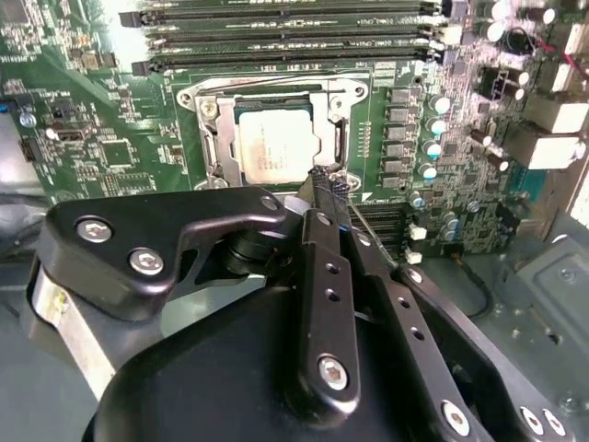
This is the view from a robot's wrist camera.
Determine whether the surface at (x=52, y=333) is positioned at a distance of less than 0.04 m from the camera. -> no
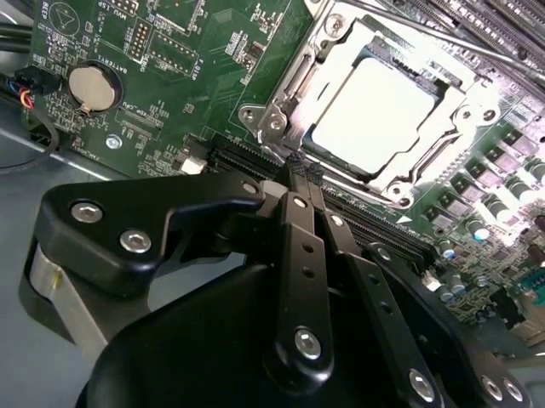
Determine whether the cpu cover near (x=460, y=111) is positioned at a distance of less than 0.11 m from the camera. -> no
